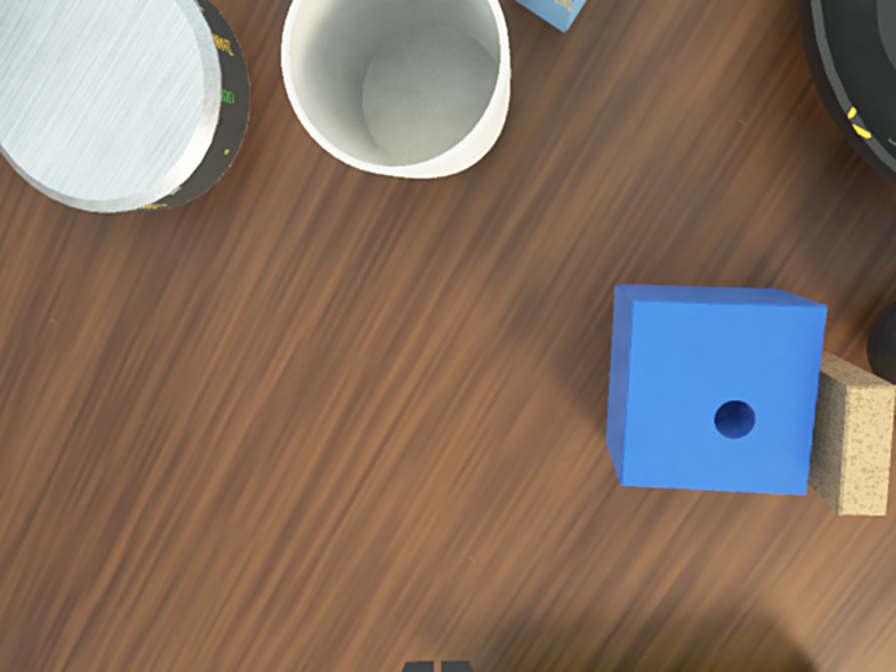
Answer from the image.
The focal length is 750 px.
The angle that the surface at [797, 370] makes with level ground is 0°.
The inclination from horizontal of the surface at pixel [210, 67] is 45°.
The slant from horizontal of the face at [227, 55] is 90°.
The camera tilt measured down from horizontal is 78°.
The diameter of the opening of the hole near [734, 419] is 13 mm.
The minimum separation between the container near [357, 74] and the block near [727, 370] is 65 mm.
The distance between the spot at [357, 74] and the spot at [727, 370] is 156 mm.
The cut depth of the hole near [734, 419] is 22 mm.
